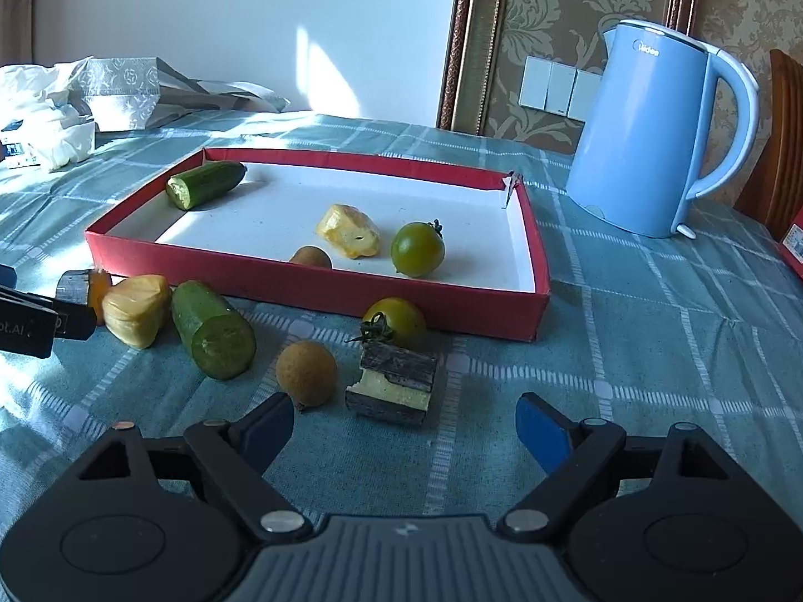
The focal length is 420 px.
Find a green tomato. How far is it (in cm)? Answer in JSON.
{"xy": [418, 250], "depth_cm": 26.5}
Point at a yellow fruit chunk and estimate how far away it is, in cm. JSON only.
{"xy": [348, 231], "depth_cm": 28.0}
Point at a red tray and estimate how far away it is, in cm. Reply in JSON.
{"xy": [320, 285], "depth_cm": 22.8}
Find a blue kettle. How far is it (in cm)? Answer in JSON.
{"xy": [660, 129], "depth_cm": 35.0}
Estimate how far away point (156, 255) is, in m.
0.23
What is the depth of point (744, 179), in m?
0.62
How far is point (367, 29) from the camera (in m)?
0.67
